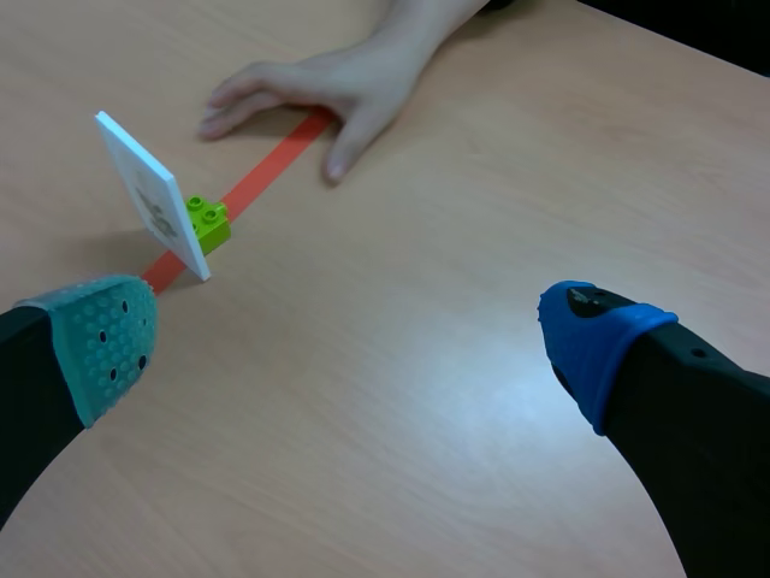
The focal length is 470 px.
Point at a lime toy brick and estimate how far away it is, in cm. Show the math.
Pixel: (206, 222)
Opposite edges: (204, 199), (219, 246)
Apparent span = √((219 − 204)² + (246 − 199)²) = 49 px
Physical span ≈ 3.4 cm
Distance = focal length × physical span / apparent span = 470 × 3.4 / 49 = 32.6 cm
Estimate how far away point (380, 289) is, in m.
0.333
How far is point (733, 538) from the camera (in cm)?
6.5
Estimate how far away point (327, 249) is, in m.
0.344
